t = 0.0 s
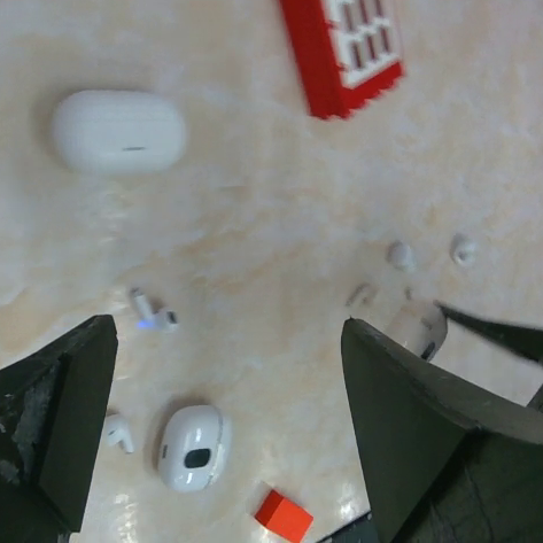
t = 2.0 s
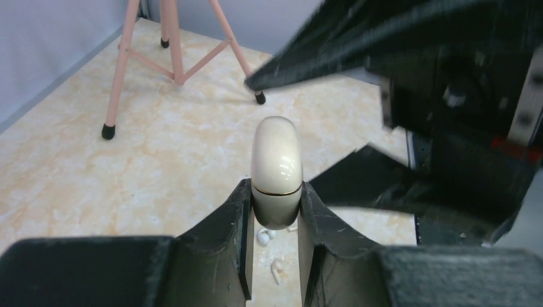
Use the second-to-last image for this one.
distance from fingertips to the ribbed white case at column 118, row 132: 12.6 cm
